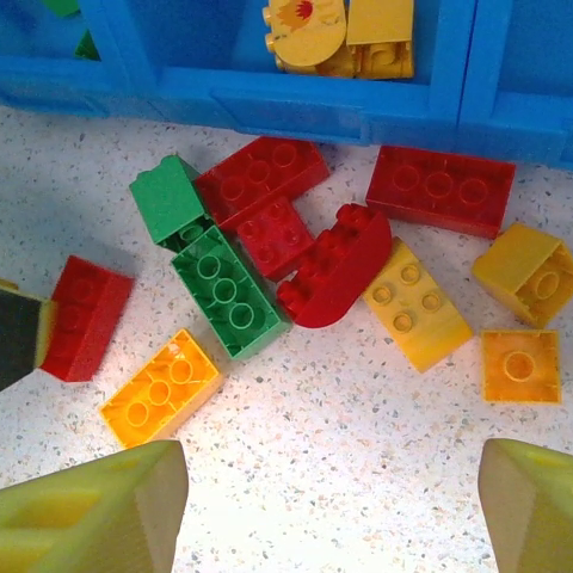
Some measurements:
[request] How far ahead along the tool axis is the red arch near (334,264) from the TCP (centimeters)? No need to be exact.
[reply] roughly 13 centimeters
